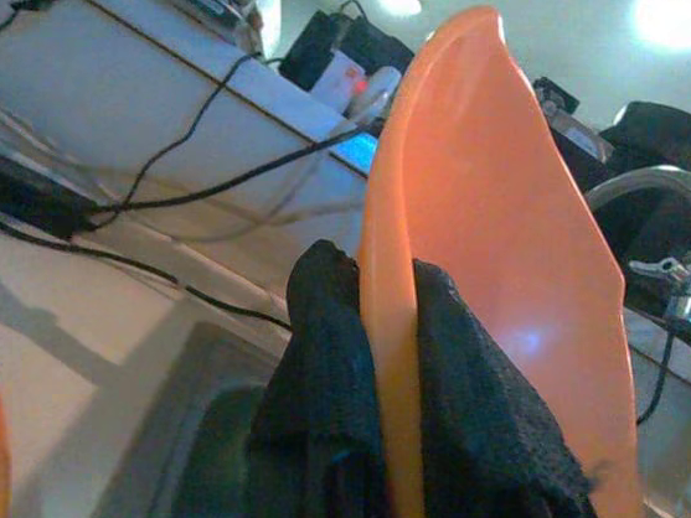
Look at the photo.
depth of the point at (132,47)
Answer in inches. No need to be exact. The camera is 18in from the point at (132,47).
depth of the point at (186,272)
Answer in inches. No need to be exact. The camera is 20in from the point at (186,272).
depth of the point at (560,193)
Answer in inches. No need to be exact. The camera is 8in from the point at (560,193).
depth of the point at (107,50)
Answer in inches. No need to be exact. The camera is 18in from the point at (107,50).
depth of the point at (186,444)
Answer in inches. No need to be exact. The camera is 12in from the point at (186,444).
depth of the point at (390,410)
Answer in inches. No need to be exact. The camera is 3in from the point at (390,410).
